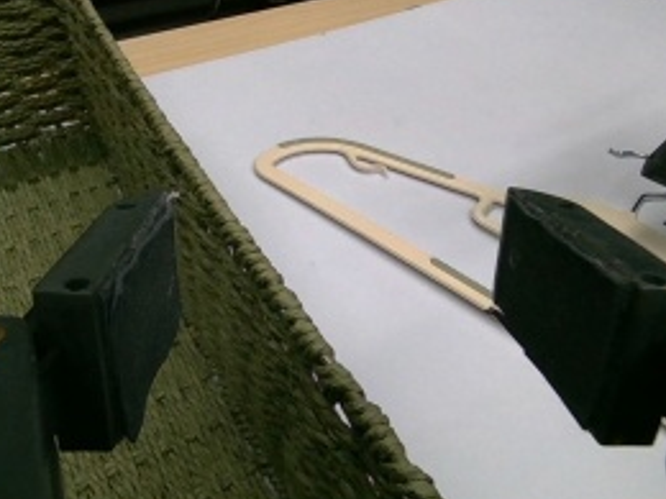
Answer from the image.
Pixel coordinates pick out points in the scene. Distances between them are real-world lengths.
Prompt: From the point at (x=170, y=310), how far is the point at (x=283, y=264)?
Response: 21.7 centimetres

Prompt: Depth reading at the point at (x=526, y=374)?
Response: 28.4 centimetres

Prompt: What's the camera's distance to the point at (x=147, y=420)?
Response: 24.2 centimetres

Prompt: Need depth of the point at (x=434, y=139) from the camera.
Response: 40.6 centimetres

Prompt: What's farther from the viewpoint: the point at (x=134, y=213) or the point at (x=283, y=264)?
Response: the point at (x=283, y=264)

